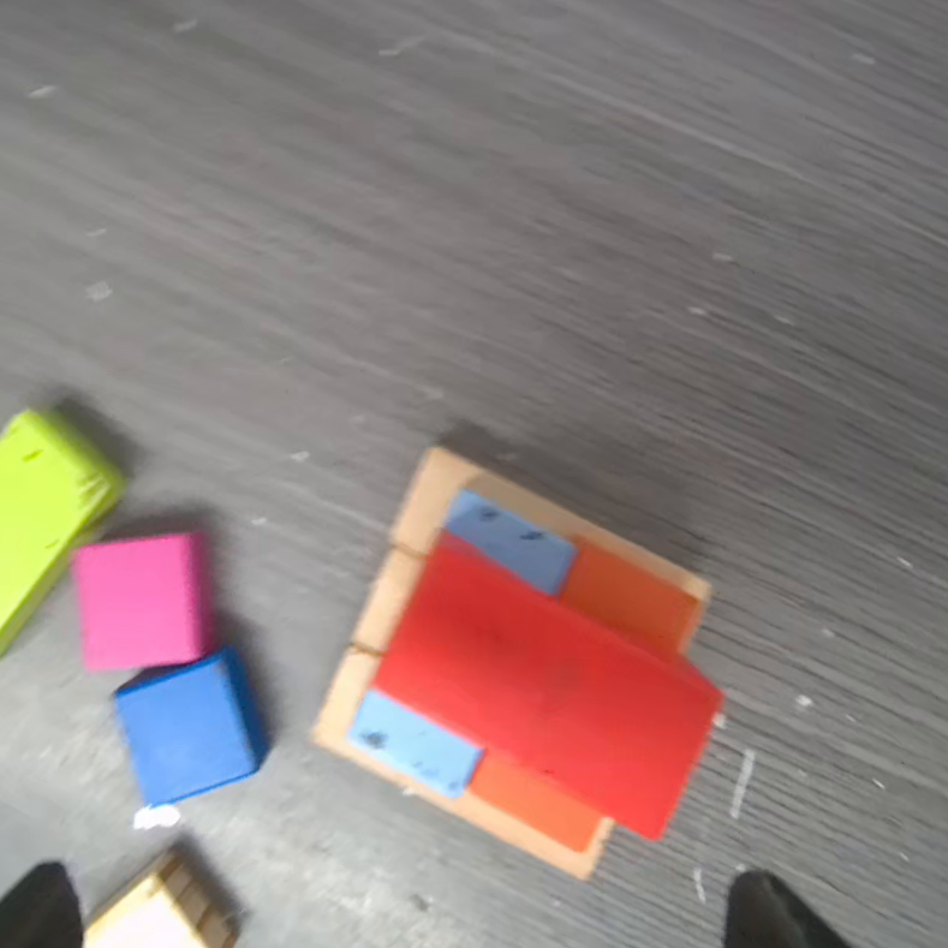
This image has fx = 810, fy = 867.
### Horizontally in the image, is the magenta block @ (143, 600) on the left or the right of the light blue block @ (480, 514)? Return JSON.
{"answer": "left"}

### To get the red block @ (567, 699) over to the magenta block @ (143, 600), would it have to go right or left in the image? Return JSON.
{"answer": "left"}

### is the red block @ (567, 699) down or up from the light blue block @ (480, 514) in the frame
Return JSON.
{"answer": "down"}

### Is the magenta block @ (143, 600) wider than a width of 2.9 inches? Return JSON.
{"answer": false}

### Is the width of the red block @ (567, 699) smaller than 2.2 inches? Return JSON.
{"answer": true}

